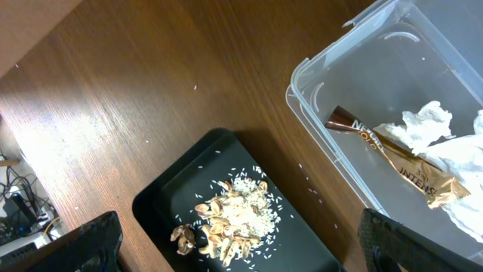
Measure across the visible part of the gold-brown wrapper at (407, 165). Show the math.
True size ≈ 16.2 cm
Opposite edges: (335, 109), (453, 200)
Size in pixels = √((453 − 335)² + (200 − 109)²) = 149 px
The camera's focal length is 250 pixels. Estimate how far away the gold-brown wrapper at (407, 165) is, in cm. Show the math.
Depth = focal length × true size ÷ size in pixels = 250 × 16.2 ÷ 149 = 27.2 cm
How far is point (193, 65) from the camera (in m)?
0.36
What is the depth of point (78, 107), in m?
0.39
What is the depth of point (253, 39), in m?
0.34
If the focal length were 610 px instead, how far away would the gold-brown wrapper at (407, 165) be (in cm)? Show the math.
Depth = focal length × true size ÷ size in pixels = 610 × 16.2 ÷ 149 = 66.3 cm
